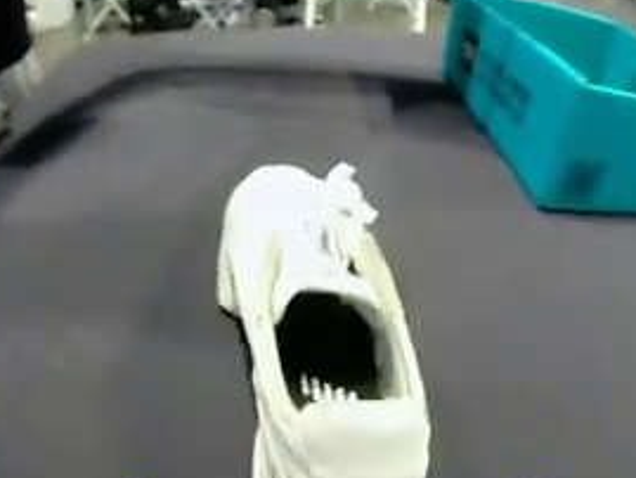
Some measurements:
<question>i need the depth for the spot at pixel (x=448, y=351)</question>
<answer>327 millimetres.</answer>
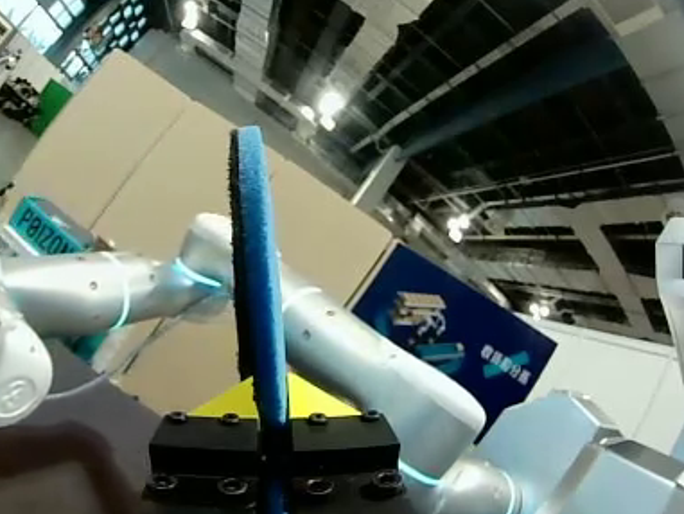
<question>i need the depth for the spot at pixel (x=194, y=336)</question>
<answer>2049 millimetres.</answer>
